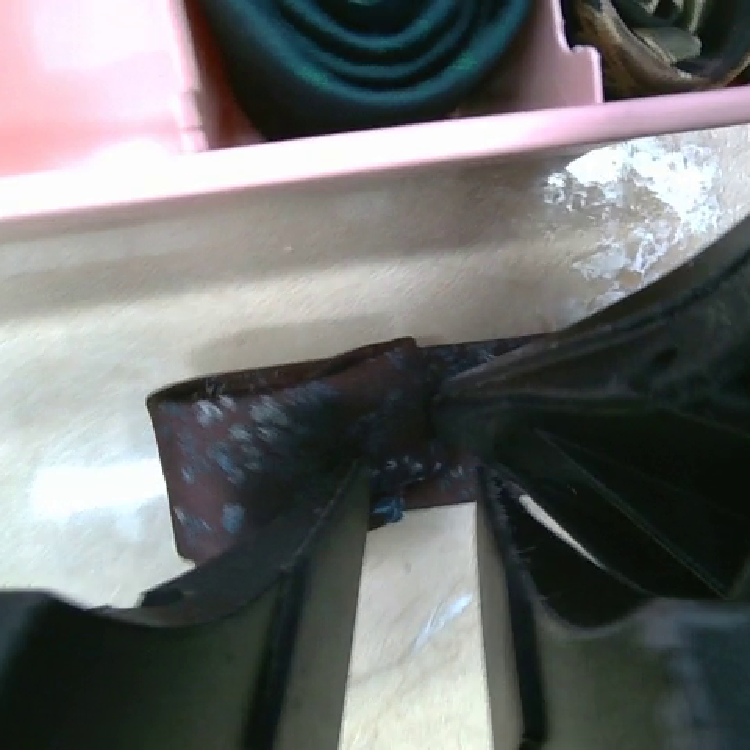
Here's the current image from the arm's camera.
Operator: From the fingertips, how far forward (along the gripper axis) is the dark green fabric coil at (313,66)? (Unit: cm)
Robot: 1.0 centimetres
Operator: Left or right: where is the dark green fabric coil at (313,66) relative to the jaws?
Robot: Left
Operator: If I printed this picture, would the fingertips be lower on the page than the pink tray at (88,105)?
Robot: Yes
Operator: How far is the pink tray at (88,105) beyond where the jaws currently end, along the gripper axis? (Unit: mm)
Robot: 63 millimetres
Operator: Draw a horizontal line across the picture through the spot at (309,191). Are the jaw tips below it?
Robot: Yes
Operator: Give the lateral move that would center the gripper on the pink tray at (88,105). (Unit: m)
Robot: Left: 0.078 metres
